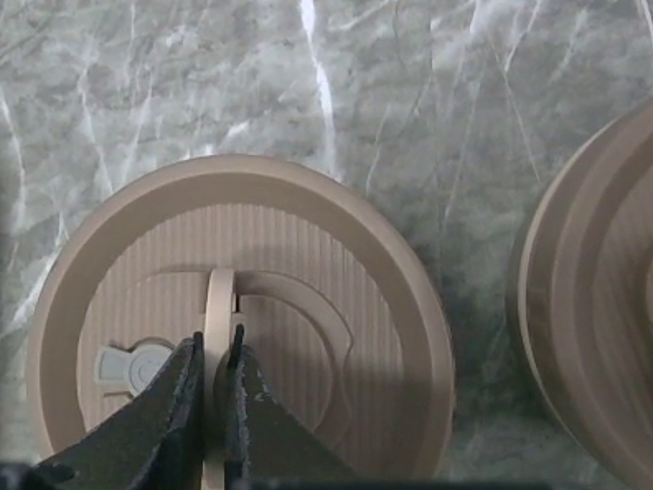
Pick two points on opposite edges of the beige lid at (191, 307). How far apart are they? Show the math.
Real size: about 10.8 cm
Edge pixels: (41, 297), (446, 325)
Size in pixels = sqrt((446 - 41)^2 + (325 - 297)^2) = 406 px
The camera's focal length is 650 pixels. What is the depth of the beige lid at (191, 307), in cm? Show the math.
Distance from the camera = focal length * real size / size in pixels = 650 * 10.8 / 406 = 17.3 cm
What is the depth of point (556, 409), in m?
0.166
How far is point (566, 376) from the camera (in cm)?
14.9
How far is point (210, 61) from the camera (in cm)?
24.1
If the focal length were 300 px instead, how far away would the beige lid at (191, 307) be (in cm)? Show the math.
Distance from the camera = focal length * real size / size in pixels = 300 * 10.8 / 406 = 8.0 cm
